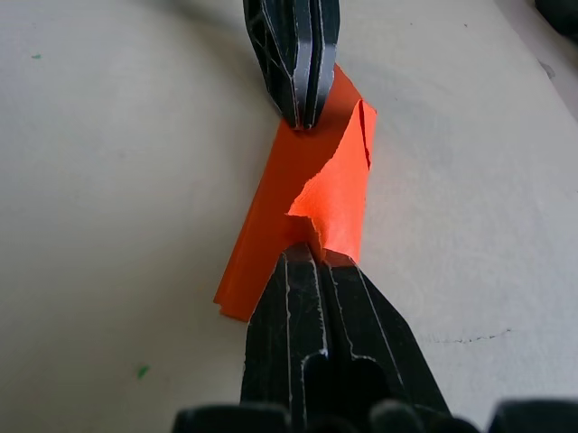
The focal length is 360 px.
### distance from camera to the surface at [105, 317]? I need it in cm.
8.0 centimetres

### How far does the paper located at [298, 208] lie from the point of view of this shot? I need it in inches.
4.0 inches

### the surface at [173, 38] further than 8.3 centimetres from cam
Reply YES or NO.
YES

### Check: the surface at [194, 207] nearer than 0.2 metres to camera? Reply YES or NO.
YES

